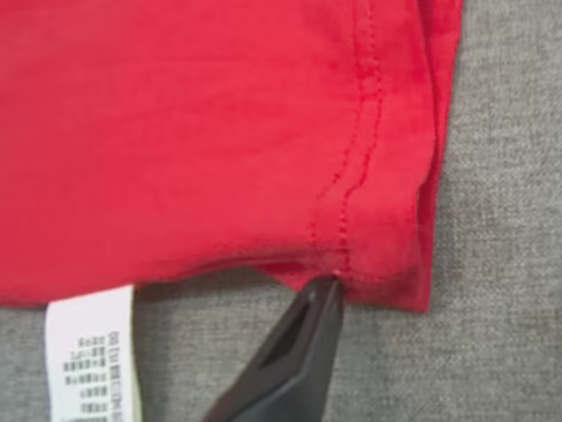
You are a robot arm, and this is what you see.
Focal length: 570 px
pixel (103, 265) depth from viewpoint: 13cm
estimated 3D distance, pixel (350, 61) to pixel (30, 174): 8cm
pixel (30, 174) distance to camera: 16cm
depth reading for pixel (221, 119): 14cm
